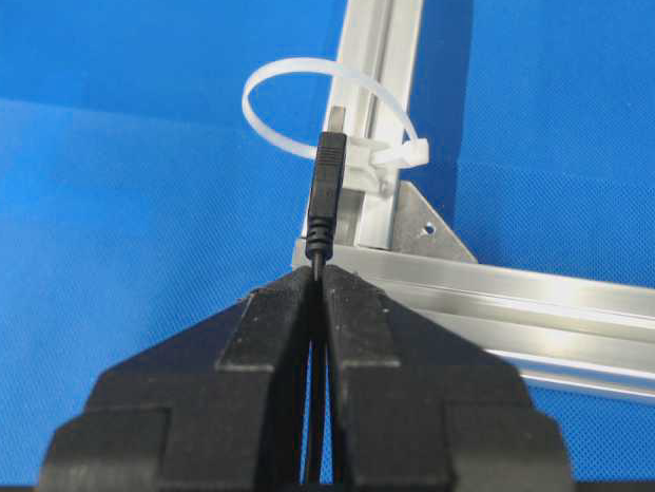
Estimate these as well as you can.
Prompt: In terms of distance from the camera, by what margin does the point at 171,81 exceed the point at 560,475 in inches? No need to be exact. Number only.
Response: 9

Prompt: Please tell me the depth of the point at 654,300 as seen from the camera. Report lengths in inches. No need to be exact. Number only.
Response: 9

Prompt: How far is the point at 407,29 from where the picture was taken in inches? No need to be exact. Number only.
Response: 10

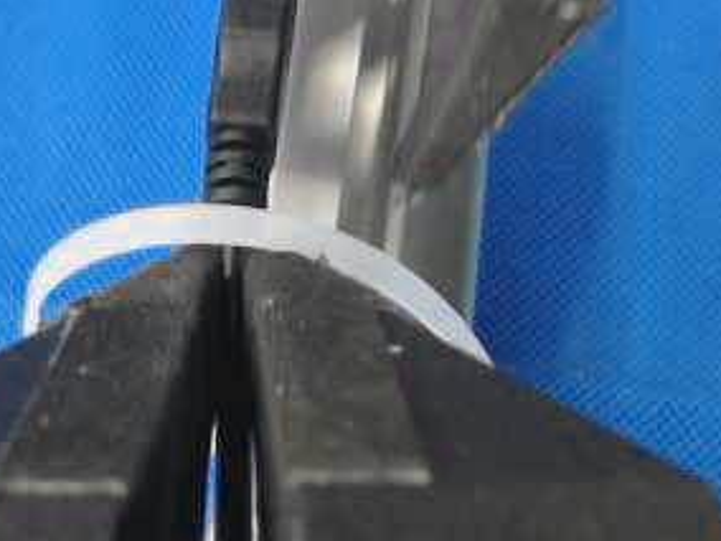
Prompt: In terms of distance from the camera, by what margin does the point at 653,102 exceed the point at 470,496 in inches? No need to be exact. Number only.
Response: 7

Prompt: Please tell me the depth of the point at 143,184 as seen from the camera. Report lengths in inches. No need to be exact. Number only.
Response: 10

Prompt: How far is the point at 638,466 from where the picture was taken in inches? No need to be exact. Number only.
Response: 4

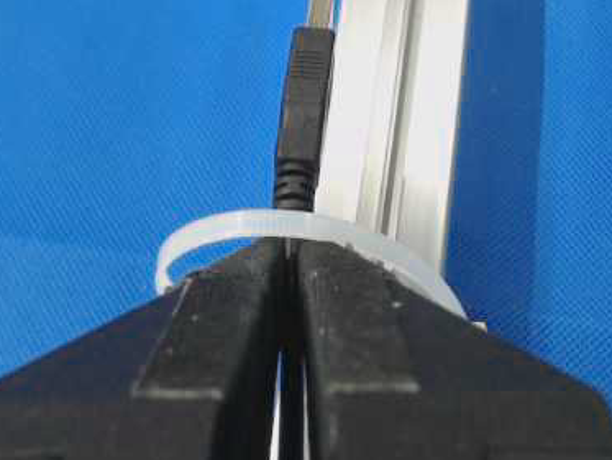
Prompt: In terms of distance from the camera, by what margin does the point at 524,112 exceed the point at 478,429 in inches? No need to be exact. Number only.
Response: 7

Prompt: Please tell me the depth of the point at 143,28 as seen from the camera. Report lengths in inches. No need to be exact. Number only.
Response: 11

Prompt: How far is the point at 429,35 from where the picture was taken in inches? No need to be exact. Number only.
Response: 10

